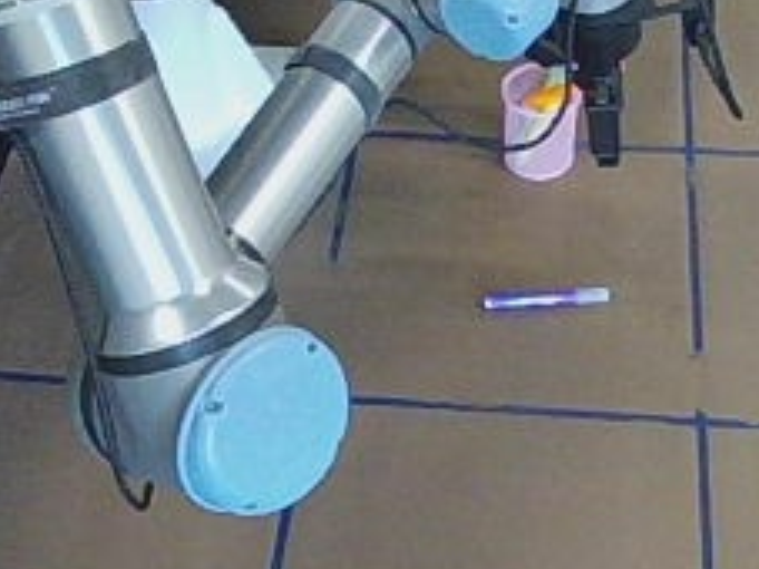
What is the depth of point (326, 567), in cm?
114.5
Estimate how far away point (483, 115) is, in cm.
149.9
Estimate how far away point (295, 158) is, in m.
0.906
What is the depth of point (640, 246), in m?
1.374
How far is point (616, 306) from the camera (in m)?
1.323
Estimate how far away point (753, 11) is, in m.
1.619
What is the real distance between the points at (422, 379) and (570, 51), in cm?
36.8
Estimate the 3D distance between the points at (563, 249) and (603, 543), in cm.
38.0
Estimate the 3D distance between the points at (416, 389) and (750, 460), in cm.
34.2
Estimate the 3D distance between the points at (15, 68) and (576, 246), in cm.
81.7
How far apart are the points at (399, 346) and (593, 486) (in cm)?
26.0
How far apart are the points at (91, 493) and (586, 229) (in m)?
0.609
